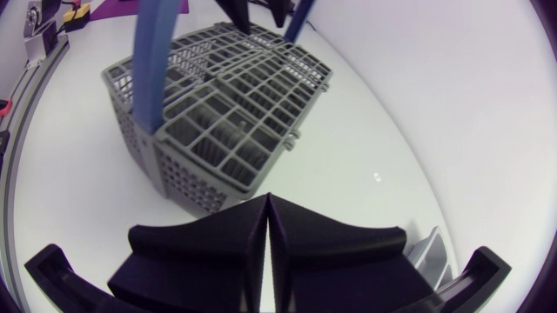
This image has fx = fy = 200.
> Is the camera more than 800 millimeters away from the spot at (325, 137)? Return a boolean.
false
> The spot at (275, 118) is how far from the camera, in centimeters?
14.1 centimeters
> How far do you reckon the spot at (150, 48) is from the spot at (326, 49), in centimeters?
72.0 centimeters
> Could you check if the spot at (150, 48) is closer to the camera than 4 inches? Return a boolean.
true
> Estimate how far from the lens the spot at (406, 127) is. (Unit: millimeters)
509 millimeters
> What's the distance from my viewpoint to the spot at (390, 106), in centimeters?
55.3 centimeters
